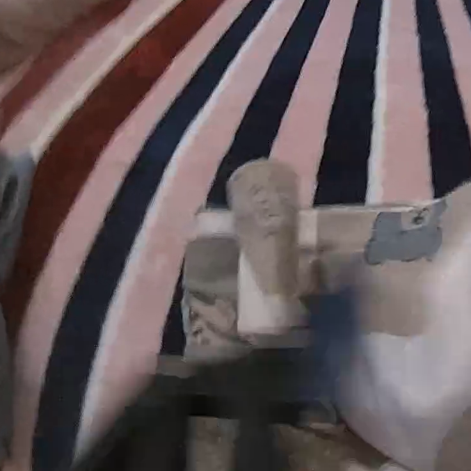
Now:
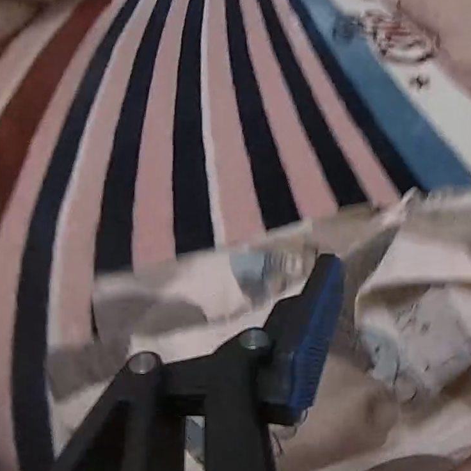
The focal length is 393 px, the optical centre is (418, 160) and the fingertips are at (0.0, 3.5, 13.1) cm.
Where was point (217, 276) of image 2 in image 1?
[352, 235]
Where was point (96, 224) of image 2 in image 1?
[224, 152]
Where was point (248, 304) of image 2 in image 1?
[383, 272]
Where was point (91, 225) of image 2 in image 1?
[218, 153]
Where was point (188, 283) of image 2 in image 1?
[311, 237]
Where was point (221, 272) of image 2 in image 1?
[359, 231]
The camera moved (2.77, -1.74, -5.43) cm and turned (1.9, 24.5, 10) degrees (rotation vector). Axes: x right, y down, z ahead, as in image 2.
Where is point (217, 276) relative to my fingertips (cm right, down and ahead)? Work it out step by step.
In image 1: (352, 235)
Lens distortion: too large to triangulate
Depth by eye ~ 21.2 cm
Right of the camera ~ -12.4 cm
Down from the camera ~ 7.2 cm
From the fingertips = (right, down, depth) - fingertips = (-12.4, 7.2, 21.2) - (0.0, 3.5, 13.1) = (-12.4, 3.7, 8.1) cm
Between the fingers? no
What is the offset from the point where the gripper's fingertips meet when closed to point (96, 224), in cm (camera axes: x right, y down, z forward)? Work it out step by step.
In image 1: (224, 152)
Lens distortion: too large to triangulate
Depth by eye ~ 22.0 cm
Right of the camera ~ -24.4 cm
Down from the camera ~ 4.8 cm
From the fingertips = (right, down, depth) - fingertips = (-24.4, 4.8, 22.0) - (0.0, 3.5, 13.1) = (-24.4, 1.3, 8.9) cm
Between the fingers? no
